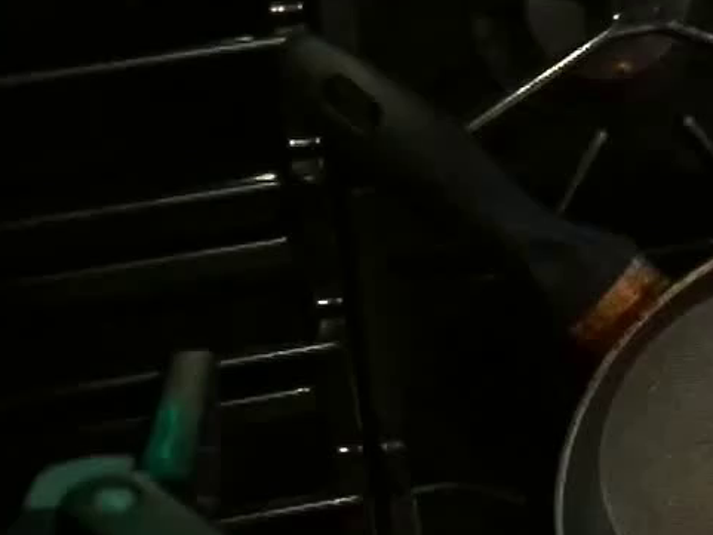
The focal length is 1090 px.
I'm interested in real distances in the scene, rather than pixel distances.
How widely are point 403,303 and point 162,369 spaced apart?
102mm

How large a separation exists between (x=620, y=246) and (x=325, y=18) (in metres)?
0.139

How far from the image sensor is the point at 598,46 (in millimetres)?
429

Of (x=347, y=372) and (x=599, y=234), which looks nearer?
(x=599, y=234)

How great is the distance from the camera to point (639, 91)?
0.443 metres

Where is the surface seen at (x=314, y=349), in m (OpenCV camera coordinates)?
(-0.017, 0.033, 0.441)

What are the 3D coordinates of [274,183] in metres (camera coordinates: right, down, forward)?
(-0.032, -0.033, 0.422)

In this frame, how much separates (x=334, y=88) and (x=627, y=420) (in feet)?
0.650

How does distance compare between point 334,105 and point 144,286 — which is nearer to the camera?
point 334,105

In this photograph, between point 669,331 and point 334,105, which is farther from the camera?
point 669,331

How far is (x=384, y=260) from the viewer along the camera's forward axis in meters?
0.439

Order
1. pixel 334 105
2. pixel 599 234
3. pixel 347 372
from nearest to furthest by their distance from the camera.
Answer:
pixel 334 105 < pixel 599 234 < pixel 347 372

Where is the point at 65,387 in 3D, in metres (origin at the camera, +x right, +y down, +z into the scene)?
(-0.116, 0.048, 0.428)

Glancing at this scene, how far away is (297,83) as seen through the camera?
0.337 metres

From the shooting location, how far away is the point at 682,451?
0.458 meters

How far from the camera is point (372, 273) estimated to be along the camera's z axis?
438 mm

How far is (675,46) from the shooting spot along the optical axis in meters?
0.441

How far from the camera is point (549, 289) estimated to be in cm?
38.4

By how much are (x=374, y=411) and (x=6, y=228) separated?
6.48 inches

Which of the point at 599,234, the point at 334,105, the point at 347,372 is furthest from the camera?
the point at 347,372

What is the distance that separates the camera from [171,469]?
0.406ft

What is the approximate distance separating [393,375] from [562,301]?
0.090 metres

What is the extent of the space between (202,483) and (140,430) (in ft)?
1.032
